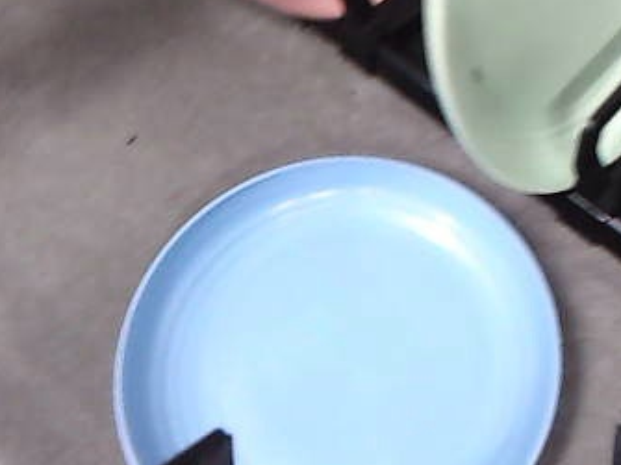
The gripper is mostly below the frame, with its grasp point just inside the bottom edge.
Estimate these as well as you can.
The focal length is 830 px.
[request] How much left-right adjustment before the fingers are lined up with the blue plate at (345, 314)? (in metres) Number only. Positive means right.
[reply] -0.037
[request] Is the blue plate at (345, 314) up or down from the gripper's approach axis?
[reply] down
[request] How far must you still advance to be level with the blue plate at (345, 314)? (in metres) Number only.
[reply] 0.263
